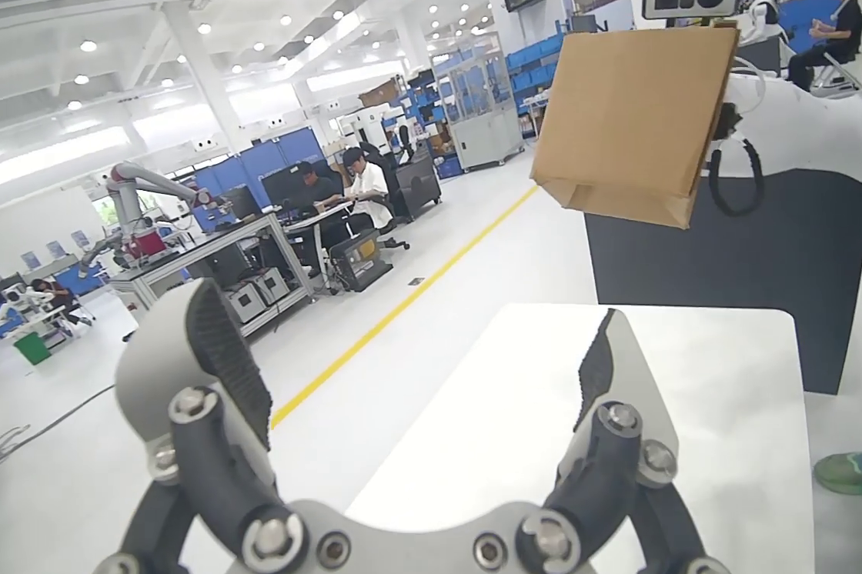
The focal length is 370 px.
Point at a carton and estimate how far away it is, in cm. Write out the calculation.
Position in the image: (633, 119)
Endpoints: (550, 92), (713, 135)
Apparent span = √((713 − 550)² + (135 − 92)²) = 169 px
True span ≈ 7.7 cm
Depth = focal length × true span / apparent span = 370 × 7.7 / 169 = 16.9 cm
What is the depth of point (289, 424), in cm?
198.0
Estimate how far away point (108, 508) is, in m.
1.866
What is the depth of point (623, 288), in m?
1.322
